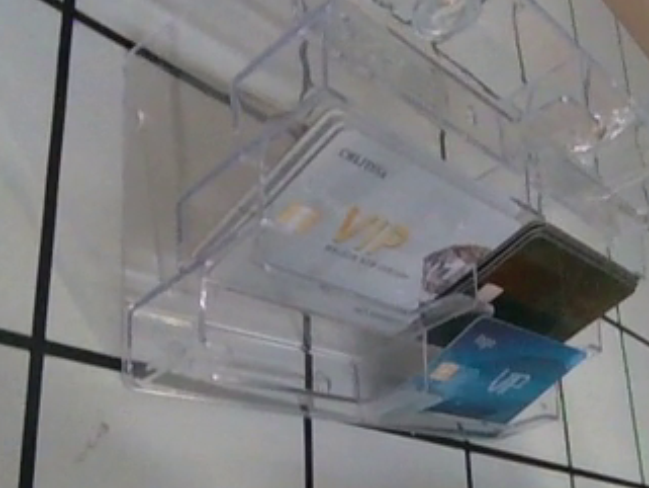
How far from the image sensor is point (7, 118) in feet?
0.668

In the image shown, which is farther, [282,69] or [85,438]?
[282,69]

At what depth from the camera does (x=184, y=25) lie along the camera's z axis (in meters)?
0.269

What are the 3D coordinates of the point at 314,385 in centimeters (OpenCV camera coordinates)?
(-0.3, 4.7, 26.3)

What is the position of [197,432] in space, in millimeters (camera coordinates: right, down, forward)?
(-36, 53, 220)

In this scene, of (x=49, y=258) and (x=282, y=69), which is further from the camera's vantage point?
(x=282, y=69)

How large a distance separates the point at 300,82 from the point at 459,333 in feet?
0.371

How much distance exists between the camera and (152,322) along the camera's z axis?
0.218m

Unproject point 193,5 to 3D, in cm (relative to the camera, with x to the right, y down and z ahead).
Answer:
(-4.4, -7.9, 27.5)

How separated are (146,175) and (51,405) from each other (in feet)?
0.254

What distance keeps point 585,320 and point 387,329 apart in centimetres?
10.0

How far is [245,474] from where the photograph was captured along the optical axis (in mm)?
229

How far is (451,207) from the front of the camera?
0.745ft

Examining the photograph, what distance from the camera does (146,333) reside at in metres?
0.216

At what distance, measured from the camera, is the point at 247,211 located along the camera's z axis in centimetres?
19.5

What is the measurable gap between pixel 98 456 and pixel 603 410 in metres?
0.339

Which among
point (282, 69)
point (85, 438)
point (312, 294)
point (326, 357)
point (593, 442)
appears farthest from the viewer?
point (593, 442)

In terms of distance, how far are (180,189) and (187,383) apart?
0.060 meters

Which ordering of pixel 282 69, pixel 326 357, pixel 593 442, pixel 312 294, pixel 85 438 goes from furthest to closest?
pixel 593 442 > pixel 282 69 > pixel 326 357 > pixel 312 294 > pixel 85 438

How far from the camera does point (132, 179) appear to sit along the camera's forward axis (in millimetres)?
231

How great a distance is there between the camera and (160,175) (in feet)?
0.787

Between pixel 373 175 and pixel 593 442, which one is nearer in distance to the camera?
pixel 373 175
